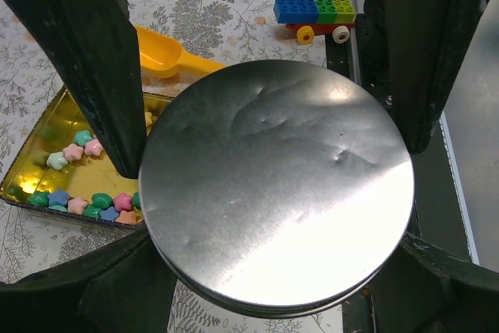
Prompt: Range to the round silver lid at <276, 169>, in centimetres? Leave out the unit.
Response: 9.4

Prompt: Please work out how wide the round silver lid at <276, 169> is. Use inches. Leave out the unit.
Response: 3.1

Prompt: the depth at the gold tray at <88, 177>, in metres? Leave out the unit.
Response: 0.414

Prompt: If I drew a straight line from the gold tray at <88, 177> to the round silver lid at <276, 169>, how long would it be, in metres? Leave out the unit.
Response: 0.403

